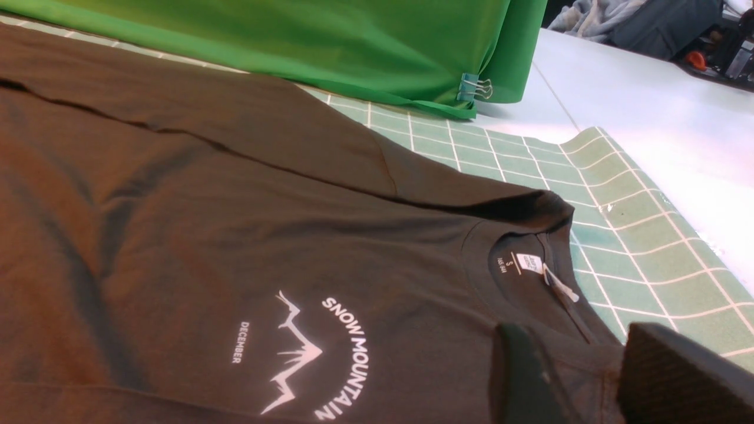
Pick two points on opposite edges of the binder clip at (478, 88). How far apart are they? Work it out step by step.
Physical size ≈ 4.3 cm
Endpoints: (459, 86), (492, 91)
Size in the image = sqrt((492 - 459)^2 + (91 - 86)^2) = 33 px
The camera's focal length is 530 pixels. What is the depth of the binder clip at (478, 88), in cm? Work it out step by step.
Depth = focal length * physical size / size in the image = 530 * 4.3 / 33 = 69.1 cm
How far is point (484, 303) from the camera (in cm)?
37.2
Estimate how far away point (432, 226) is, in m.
0.43
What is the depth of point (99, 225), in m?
0.34
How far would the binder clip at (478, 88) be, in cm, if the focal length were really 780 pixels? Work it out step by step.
Depth = focal length * physical size / size in the image = 780 * 4.3 / 33 = 101.6 cm
